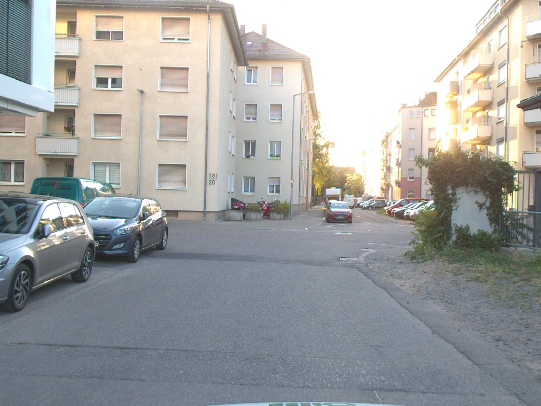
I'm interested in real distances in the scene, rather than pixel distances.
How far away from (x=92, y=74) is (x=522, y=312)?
3005 cm

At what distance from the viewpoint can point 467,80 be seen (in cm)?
4979

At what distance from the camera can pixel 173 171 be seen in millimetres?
32720

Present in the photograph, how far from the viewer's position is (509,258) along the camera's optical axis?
1177cm

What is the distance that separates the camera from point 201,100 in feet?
106

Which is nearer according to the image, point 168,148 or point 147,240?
point 147,240

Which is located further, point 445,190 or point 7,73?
point 445,190

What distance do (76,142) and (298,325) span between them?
2828 cm

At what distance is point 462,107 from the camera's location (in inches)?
1956

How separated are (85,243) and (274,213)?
27.9 m

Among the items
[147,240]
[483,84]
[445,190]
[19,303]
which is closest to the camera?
[19,303]

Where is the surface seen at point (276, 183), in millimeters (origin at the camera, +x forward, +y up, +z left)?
(49078, 1640, -500)

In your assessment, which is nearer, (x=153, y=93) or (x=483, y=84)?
(x=153, y=93)

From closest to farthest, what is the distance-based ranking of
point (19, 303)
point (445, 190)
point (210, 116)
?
point (19, 303), point (445, 190), point (210, 116)

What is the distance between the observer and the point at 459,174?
1406cm

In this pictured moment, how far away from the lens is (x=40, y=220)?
26.7ft

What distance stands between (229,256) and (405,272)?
4.77 m

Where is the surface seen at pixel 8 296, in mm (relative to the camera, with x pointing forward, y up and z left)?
(7127, -1154, 3376)

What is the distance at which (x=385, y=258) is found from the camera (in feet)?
49.0

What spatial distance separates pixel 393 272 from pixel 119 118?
24322 mm

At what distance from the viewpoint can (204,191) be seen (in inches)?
1276

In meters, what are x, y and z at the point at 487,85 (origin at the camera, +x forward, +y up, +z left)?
(46.33, 9.57, -18.57)

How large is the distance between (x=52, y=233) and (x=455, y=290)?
676 centimetres
